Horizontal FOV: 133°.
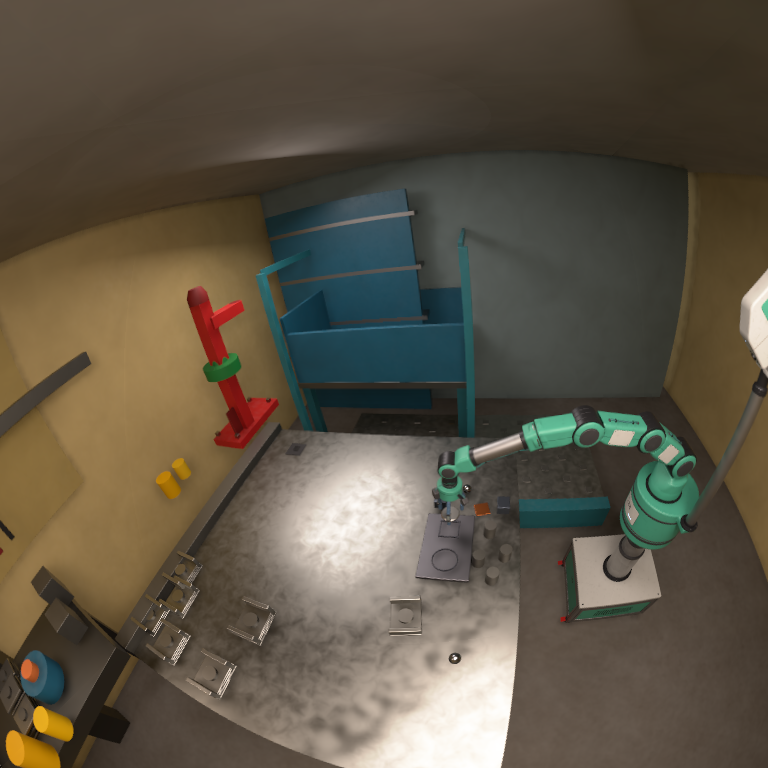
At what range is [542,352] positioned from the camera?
3.198 meters

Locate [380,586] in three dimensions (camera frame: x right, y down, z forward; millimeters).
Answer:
(-14, 828, 1183)

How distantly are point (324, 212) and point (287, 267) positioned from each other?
27.92 inches

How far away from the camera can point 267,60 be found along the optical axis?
0.481 meters

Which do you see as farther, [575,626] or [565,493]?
[565,493]

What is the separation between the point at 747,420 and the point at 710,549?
1945 millimetres

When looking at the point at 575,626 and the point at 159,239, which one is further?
the point at 159,239

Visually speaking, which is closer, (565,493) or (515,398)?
(565,493)

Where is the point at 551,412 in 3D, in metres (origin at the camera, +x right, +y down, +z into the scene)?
(1.791, 0.305, 3.230)

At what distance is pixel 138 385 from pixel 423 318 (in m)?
2.509

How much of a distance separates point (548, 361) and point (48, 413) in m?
4.197

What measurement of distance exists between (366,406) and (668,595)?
3.511 m

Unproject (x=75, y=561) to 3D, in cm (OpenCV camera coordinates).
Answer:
(-188.0, 108.2, 117.8)

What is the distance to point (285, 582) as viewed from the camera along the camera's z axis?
1.235 meters

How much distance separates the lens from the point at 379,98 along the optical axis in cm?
91.6

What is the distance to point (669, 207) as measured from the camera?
2.011 meters

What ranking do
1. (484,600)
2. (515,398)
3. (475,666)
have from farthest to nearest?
(515,398) > (484,600) > (475,666)

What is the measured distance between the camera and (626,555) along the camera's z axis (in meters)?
1.244

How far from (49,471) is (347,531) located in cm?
173.7

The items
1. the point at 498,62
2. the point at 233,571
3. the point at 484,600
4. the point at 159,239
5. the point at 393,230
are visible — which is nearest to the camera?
the point at 498,62

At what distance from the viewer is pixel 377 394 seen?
3.731m

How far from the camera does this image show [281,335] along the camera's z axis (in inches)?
101.50

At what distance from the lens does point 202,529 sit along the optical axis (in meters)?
1.459
